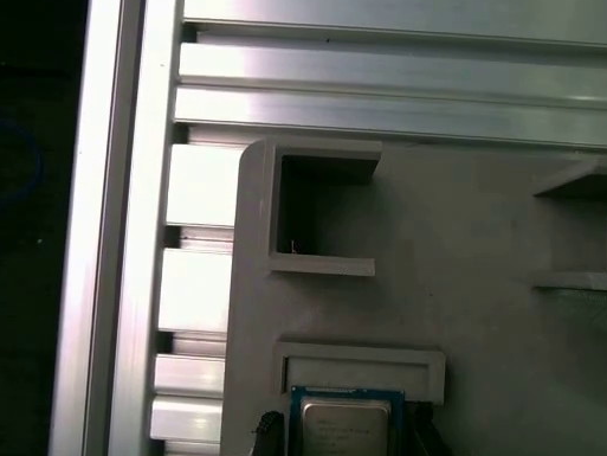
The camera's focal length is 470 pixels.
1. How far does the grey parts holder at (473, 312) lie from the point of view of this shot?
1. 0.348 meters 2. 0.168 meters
2. 0.168 meters
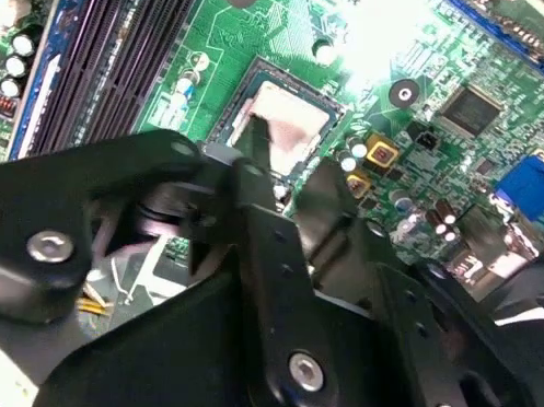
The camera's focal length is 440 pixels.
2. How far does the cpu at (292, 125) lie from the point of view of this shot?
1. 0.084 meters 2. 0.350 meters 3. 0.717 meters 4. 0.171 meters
4. 0.171 meters
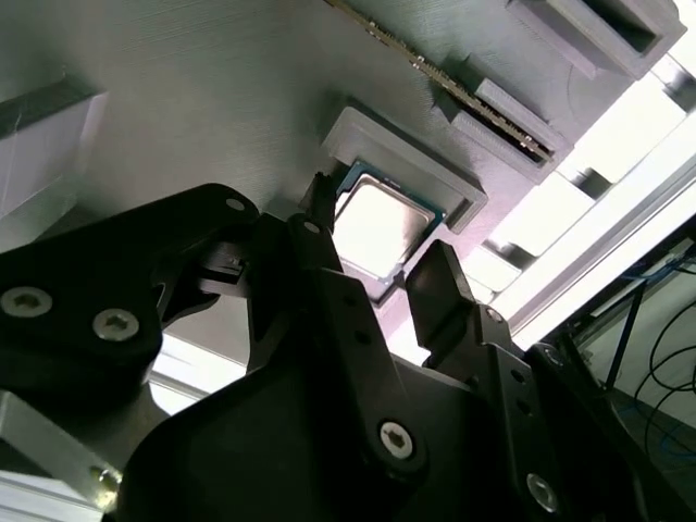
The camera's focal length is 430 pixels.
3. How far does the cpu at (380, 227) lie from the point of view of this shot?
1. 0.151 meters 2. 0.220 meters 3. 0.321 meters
1. 0.151 meters
